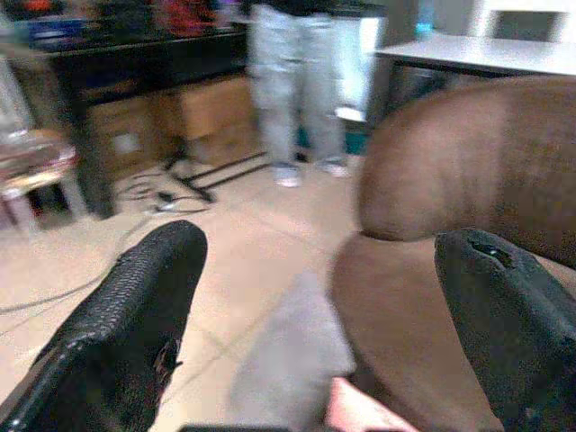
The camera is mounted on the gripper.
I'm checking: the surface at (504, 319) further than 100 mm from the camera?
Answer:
no
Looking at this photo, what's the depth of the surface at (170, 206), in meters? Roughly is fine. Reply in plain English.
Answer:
Seen from the camera, the surface at (170, 206) lies at a depth of 1.59 m.
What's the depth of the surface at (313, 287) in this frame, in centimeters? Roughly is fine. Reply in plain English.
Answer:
The surface at (313, 287) lies at roughly 78 cm from the camera.
